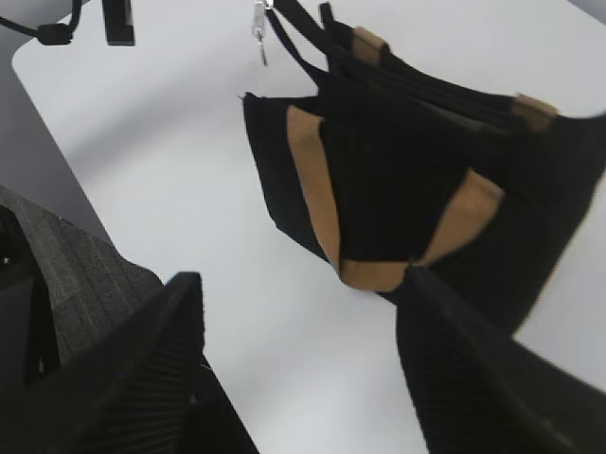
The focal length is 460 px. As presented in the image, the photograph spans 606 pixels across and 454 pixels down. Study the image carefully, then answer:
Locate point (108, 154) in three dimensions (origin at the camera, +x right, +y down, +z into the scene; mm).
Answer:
(-253, -71, 602)

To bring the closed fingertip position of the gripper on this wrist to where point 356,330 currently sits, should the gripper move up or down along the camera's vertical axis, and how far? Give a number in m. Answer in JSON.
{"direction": "down", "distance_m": 0.092}

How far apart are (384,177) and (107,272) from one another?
1.29 meters

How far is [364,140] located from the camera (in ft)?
1.09

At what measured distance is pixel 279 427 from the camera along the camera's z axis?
0.43m

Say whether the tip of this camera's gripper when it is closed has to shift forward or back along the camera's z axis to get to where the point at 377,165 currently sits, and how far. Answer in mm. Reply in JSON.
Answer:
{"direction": "forward", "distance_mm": 213}

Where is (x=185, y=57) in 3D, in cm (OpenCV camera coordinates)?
(-16.3, -20.8, 63.6)

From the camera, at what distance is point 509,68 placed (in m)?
0.52

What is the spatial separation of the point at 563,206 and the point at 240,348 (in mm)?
318

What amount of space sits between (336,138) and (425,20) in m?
0.32

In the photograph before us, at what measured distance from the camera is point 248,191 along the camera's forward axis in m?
0.54

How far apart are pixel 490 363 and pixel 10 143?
69.8 cm

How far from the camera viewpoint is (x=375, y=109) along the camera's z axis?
0.33 metres

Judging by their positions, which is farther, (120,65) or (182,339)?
(120,65)

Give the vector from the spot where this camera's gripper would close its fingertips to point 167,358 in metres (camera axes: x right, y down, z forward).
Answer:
(-0.026, 0.004, -0.029)

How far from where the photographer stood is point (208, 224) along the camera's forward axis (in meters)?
0.53

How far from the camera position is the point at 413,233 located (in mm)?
339

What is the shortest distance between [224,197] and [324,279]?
0.15m

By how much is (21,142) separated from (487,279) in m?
0.61

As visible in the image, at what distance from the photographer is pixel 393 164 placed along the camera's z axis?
328 mm

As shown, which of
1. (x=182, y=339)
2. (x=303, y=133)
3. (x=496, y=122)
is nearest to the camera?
(x=182, y=339)

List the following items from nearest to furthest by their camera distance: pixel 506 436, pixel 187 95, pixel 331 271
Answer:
pixel 506 436
pixel 331 271
pixel 187 95

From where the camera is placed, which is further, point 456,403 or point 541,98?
point 541,98

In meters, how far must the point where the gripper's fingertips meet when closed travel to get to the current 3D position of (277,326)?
0.36

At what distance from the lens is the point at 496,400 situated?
0.07 m

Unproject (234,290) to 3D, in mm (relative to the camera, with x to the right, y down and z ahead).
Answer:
(-75, 86, 494)

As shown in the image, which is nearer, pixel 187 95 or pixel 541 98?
pixel 541 98
